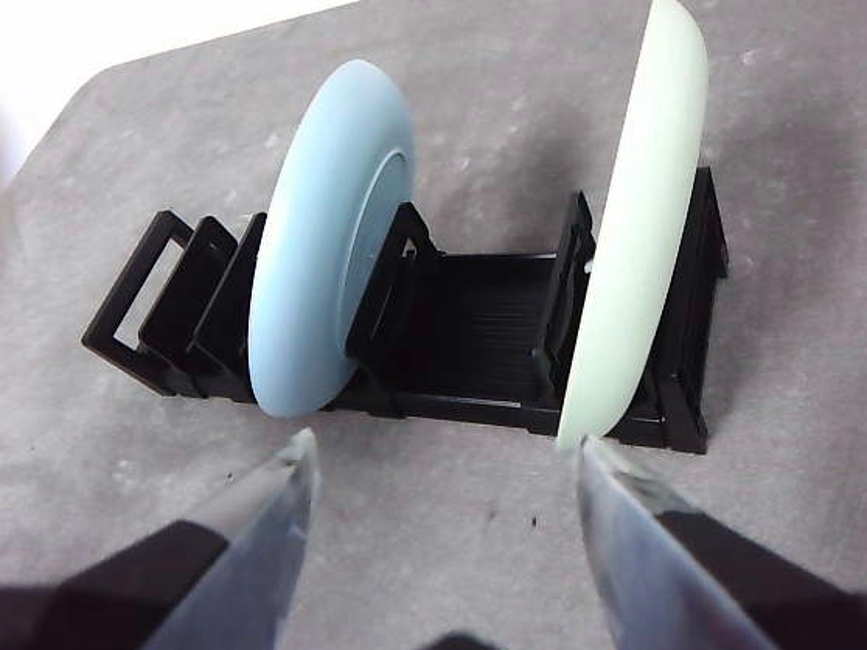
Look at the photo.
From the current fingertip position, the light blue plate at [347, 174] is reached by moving 4.5 cm to the left, 2.0 cm up and 20.5 cm forward.
